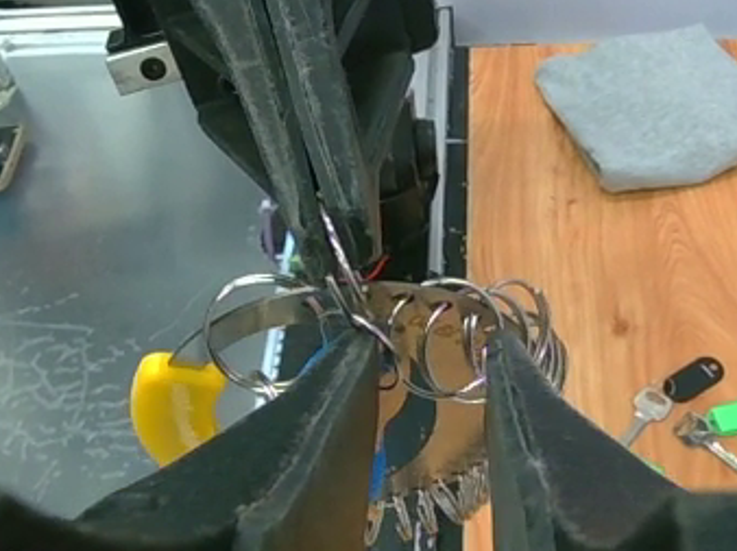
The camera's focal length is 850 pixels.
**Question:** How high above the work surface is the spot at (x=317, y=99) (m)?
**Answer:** 0.438m.

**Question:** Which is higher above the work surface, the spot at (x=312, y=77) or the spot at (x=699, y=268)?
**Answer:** The spot at (x=312, y=77).

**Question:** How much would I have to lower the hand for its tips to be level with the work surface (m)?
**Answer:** 0.403m.

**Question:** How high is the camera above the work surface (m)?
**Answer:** 0.529m.

